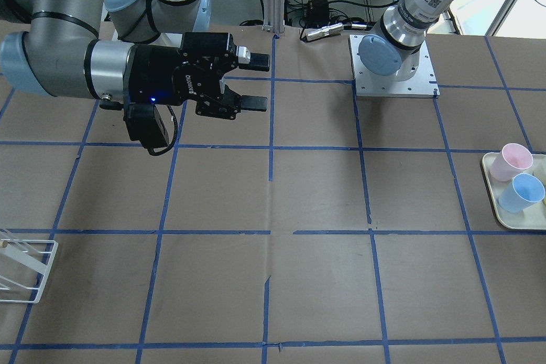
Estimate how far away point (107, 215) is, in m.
0.856
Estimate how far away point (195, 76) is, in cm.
46.7
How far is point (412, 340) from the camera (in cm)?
74.8
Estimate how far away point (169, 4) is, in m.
0.885
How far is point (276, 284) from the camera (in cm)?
79.4
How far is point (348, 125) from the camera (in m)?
1.022
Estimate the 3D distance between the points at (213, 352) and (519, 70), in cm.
119.0
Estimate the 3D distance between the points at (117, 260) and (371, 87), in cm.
81.0
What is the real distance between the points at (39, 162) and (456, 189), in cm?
105.3
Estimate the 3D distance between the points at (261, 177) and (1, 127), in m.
0.698
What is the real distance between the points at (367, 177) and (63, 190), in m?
0.744
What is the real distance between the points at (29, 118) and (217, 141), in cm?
51.2
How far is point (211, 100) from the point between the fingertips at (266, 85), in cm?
8.1
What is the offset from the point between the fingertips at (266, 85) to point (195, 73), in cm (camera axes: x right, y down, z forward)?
-8.6, -0.5, -3.9
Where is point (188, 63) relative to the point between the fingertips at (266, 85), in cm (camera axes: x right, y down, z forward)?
-9.2, -1.4, -5.0
